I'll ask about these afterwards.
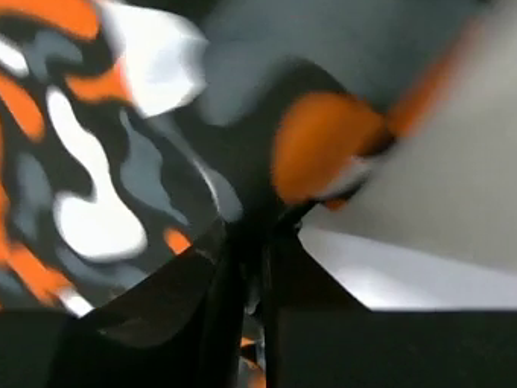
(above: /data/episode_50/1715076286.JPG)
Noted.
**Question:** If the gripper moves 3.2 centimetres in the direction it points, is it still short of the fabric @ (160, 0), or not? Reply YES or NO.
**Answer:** NO

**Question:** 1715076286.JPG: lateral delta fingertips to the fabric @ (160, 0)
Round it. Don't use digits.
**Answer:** left two centimetres

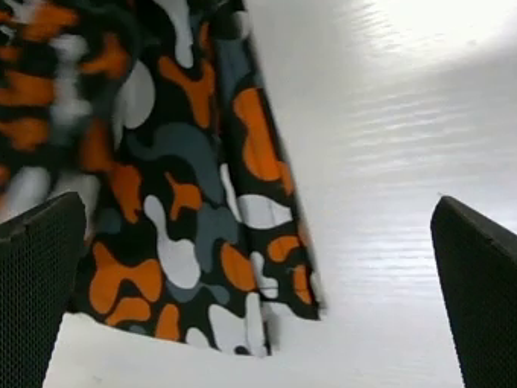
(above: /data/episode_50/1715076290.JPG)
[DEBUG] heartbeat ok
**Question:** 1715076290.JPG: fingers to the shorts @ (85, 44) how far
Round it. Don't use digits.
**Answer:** sixteen centimetres

